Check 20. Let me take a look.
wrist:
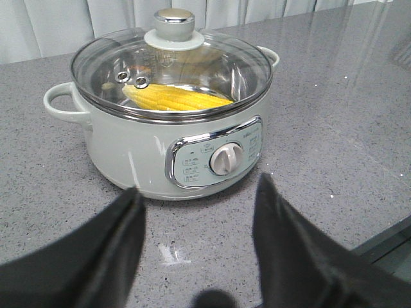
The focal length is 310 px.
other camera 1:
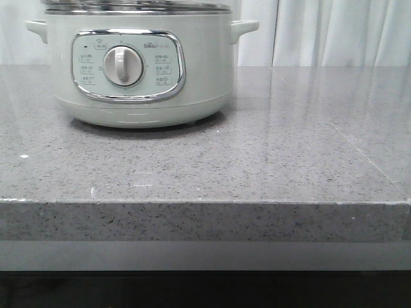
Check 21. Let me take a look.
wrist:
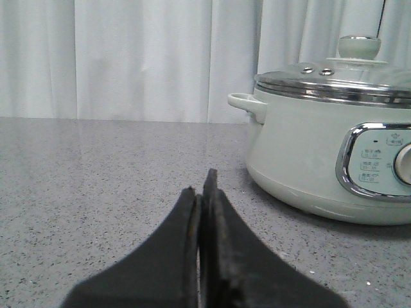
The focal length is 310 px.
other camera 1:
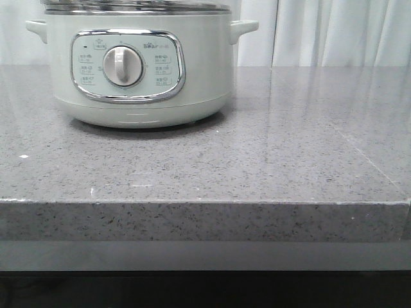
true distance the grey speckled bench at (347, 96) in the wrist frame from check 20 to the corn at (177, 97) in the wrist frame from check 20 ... 36.1cm.
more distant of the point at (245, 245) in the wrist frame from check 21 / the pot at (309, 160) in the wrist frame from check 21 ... The pot at (309, 160) in the wrist frame from check 21.
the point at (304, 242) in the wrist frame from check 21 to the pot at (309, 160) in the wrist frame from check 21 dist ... 7.9cm.
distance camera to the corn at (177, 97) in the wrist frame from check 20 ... 41.0cm.
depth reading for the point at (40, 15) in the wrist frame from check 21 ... 68.9cm.
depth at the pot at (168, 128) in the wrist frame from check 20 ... 30.0cm.
